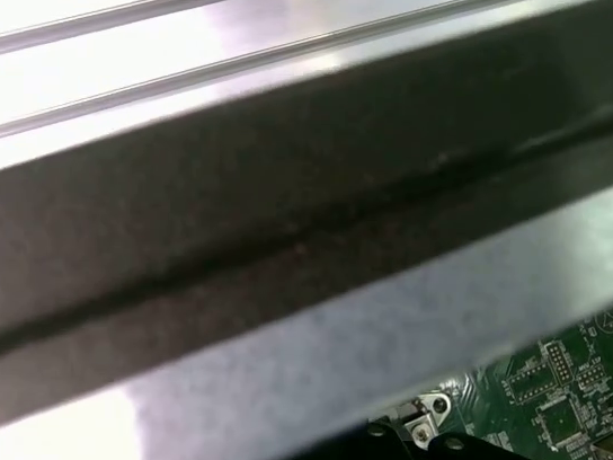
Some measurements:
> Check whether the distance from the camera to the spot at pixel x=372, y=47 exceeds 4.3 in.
Yep
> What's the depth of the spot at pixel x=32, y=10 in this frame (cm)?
19.8 cm
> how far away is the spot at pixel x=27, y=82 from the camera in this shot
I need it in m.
0.190 m
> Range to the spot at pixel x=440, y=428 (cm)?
17.2 cm
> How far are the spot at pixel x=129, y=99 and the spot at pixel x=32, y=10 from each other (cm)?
5.8 cm
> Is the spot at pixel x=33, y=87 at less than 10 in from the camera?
Yep
